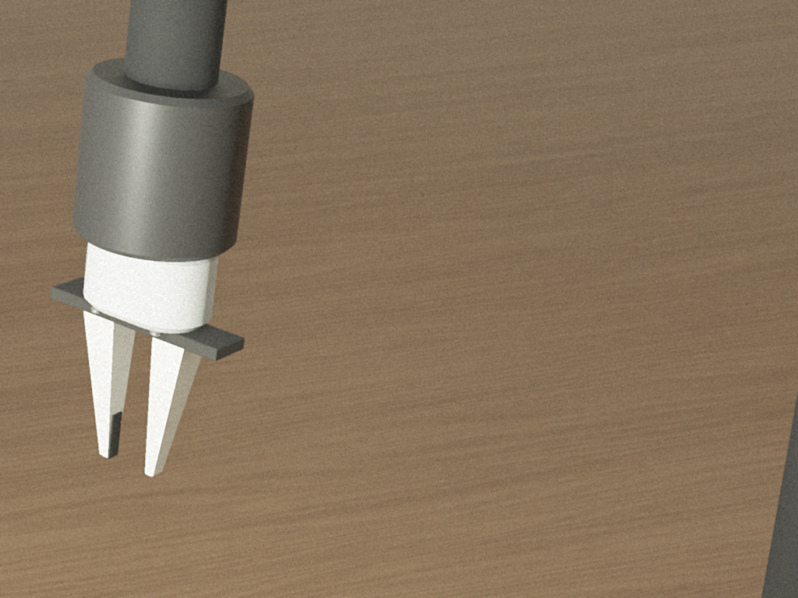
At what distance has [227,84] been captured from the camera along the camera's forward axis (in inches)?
30.62

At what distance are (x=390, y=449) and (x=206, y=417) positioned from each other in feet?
0.507

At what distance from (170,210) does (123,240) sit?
25 millimetres

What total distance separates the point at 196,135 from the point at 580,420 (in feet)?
2.330

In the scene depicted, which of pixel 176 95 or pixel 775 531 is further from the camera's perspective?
pixel 775 531

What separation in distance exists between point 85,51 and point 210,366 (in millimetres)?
831

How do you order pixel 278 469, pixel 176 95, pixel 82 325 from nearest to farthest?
1. pixel 176 95
2. pixel 278 469
3. pixel 82 325

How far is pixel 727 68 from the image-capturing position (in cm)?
211.2

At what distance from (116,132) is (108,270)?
72mm

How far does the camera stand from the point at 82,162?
0.771 m

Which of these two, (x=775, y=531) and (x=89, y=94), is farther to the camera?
(x=775, y=531)

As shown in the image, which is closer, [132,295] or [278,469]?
[132,295]

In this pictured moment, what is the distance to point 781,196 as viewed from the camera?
1.780 meters

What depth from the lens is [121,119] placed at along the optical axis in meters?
0.747

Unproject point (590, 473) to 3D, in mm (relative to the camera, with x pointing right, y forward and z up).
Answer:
(144, 1334, -131)

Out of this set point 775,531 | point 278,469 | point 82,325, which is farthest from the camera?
point 82,325

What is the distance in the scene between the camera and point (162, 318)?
78.6cm

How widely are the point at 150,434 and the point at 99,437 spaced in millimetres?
32

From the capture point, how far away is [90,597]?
1.203 m

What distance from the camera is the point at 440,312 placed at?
1567mm

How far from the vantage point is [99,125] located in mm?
755

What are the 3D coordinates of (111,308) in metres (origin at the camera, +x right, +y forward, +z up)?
(-0.129, 0.796, -0.004)

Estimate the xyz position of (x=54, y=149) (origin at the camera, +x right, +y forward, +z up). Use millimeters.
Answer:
(-372, 1912, 161)
